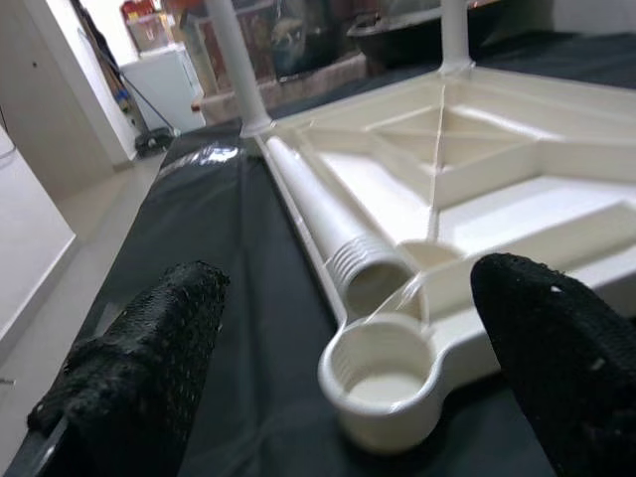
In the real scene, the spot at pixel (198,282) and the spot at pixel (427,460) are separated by 138mm, point to point.
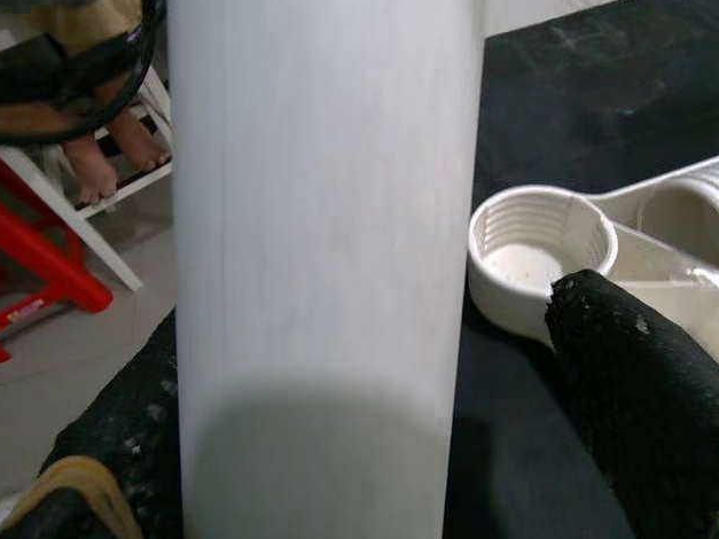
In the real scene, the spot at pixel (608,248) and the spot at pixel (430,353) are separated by 146mm, point to point.
